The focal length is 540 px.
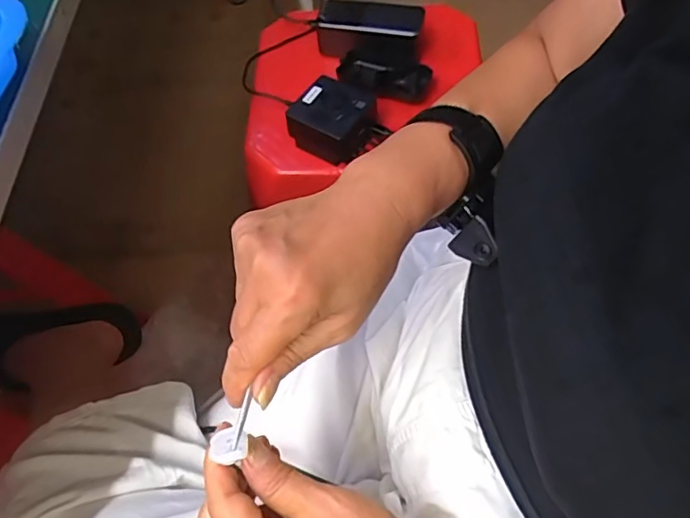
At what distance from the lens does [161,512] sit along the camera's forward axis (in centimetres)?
33.8

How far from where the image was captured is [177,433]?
416mm

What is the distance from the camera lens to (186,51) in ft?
4.739

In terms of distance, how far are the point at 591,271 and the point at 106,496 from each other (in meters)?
0.320

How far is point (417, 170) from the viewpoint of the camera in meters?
0.309

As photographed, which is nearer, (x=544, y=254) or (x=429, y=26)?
(x=544, y=254)

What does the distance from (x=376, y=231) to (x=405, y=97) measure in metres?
0.397

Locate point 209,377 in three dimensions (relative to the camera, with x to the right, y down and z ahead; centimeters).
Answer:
(-22.6, 19.8, 89.8)

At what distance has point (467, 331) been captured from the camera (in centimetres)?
34.4

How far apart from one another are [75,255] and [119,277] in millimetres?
92

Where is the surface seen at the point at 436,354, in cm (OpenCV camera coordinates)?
(6.1, 6.3, 35.6)

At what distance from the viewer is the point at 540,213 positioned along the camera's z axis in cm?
26.8

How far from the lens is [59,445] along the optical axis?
39.0cm

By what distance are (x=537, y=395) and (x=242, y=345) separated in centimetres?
14.3

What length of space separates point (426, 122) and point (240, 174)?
83.8cm

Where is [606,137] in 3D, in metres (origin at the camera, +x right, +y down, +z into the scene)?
(0.125, -0.058, 0.256)

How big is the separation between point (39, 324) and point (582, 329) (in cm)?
62.6

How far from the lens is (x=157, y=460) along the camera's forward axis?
0.387 m

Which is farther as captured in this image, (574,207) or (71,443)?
(71,443)

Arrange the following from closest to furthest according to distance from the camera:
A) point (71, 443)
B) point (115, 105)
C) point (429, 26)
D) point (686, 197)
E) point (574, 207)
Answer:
1. point (686, 197)
2. point (574, 207)
3. point (71, 443)
4. point (429, 26)
5. point (115, 105)

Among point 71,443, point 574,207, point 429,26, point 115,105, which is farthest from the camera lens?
point 115,105

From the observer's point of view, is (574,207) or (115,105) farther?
(115,105)

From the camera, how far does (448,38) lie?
672 mm
